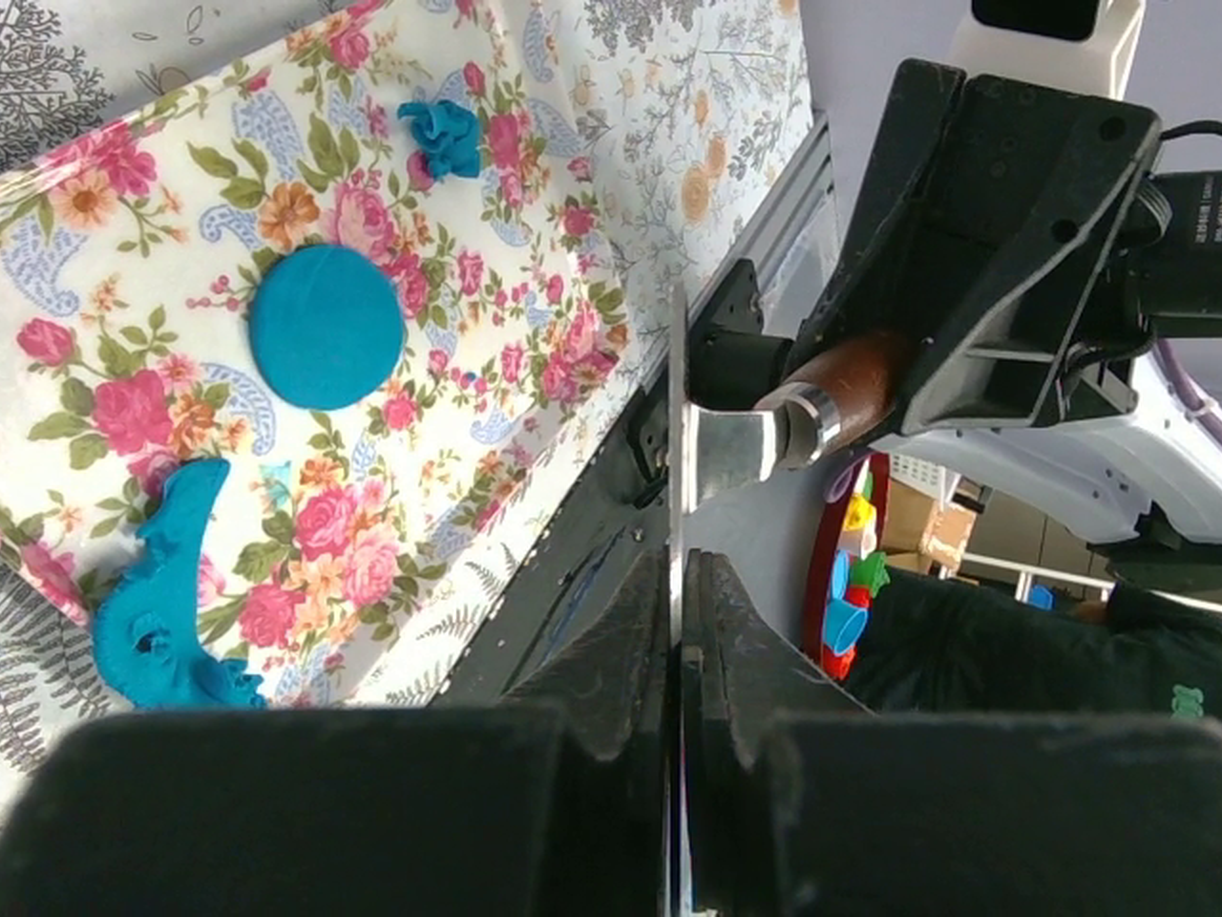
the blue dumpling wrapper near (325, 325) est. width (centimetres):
6.1
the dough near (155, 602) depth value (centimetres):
25.6
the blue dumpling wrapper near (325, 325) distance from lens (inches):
11.9
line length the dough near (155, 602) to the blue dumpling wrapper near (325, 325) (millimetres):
111
